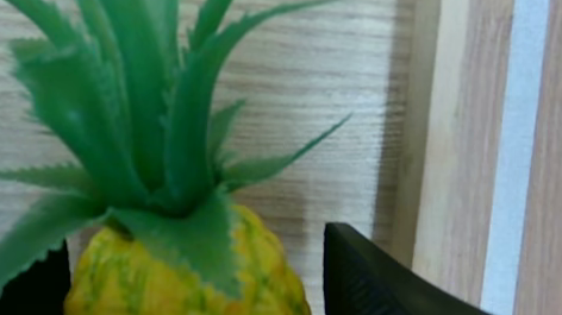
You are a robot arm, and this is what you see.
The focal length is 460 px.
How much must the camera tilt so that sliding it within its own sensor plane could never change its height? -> 14°.
